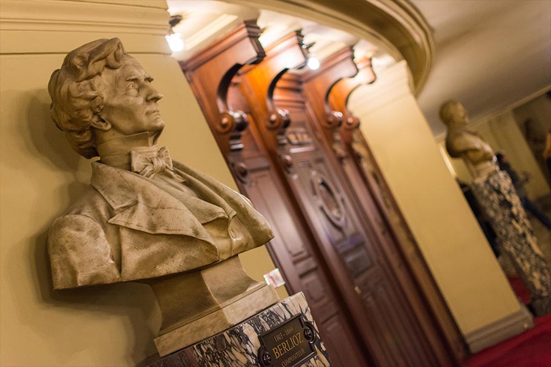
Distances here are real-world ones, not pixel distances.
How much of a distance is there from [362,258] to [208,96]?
1.98 m

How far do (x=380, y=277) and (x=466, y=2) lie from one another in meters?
2.68

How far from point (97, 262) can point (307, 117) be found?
409 centimetres

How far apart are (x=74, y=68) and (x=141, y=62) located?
79 cm

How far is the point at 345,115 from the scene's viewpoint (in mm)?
6535

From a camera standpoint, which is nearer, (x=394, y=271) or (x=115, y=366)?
(x=115, y=366)

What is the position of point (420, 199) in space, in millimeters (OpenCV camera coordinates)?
(1558, 168, 7367)

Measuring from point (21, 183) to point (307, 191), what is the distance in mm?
3077

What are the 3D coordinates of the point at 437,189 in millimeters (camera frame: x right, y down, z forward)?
(1720, 62, 7273)

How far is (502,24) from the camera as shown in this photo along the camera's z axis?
7793 millimetres

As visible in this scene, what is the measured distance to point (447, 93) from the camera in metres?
11.4

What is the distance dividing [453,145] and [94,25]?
5.22 metres

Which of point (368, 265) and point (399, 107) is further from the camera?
point (399, 107)

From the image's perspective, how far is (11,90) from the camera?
2.31 m

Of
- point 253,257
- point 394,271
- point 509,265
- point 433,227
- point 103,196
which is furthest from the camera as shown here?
point 509,265

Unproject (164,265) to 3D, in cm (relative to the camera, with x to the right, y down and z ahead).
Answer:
(-33, 24, 203)

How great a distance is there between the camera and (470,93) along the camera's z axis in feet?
40.9

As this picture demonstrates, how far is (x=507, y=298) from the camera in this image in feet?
22.7

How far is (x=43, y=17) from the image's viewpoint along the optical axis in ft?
8.20

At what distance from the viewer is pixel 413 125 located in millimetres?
7348

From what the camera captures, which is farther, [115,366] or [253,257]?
[253,257]

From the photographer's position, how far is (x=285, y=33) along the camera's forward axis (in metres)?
4.86

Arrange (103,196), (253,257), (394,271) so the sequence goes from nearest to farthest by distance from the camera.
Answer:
(103,196) < (253,257) < (394,271)
